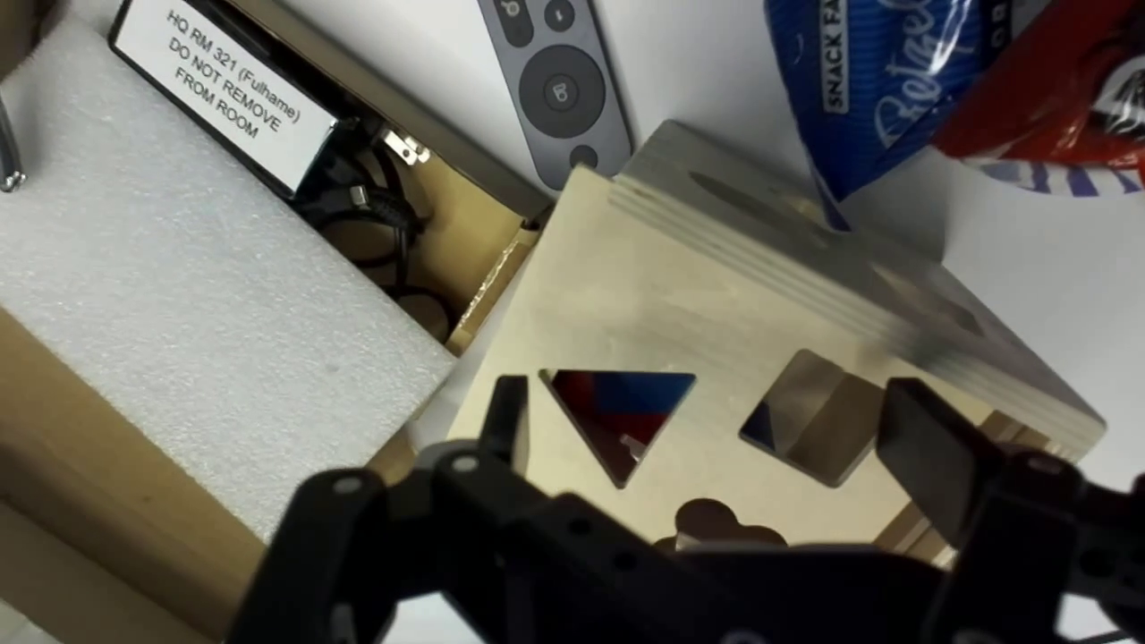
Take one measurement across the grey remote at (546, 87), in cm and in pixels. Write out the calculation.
Real size ~ 4.5 cm
Endpoints: (512, 97), (608, 69)
Apparent size = sqrt((608 - 512)**2 + (97 - 69)**2) = 100 px
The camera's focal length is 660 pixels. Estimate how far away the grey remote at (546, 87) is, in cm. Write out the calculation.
Depth = focal length * real size / apparent size = 660 * 4.5 / 100 = 29.7 cm
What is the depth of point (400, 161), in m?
0.318
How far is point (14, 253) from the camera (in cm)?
29.0
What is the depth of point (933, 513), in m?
0.136
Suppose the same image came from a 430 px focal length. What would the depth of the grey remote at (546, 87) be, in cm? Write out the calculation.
Depth = focal length * real size / apparent size = 430 * 4.5 / 100 = 19.4 cm
